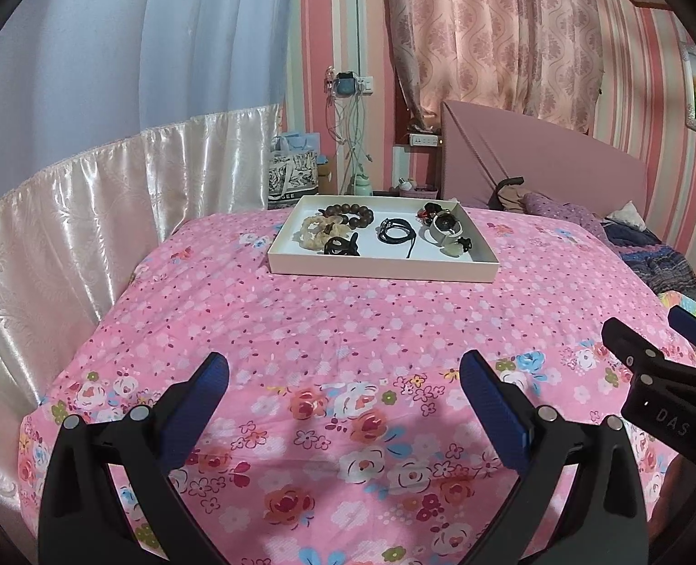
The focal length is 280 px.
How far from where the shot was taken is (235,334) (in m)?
0.307

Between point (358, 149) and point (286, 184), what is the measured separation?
1.822 ft

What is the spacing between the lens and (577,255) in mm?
428

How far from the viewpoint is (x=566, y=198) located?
128.8cm

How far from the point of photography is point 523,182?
4.133 ft

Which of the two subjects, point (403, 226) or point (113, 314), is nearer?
point (113, 314)

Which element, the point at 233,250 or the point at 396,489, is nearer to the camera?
the point at 396,489

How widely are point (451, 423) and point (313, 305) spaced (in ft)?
0.706

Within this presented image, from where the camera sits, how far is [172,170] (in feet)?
1.563

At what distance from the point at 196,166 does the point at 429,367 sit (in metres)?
0.667

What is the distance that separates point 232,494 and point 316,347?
0.579ft

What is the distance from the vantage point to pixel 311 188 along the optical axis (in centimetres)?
102.7

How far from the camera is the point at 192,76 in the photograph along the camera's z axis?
16.41 inches

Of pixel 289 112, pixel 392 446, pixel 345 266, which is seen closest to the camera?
pixel 392 446

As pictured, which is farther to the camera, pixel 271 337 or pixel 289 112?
pixel 289 112

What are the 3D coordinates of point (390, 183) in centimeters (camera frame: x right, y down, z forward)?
(22.6, -52.7, 143.0)

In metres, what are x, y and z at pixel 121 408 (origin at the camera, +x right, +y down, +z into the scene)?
(-0.236, 0.135, 0.203)

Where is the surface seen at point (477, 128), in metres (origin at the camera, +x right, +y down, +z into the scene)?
(0.652, -0.769, 1.157)

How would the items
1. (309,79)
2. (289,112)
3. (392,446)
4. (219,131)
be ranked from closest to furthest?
1. (392,446)
2. (219,131)
3. (309,79)
4. (289,112)

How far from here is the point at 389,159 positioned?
4.456 feet

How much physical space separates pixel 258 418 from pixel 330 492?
9.4cm

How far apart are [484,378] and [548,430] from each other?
0.117 ft

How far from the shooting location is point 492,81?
104.7 centimetres
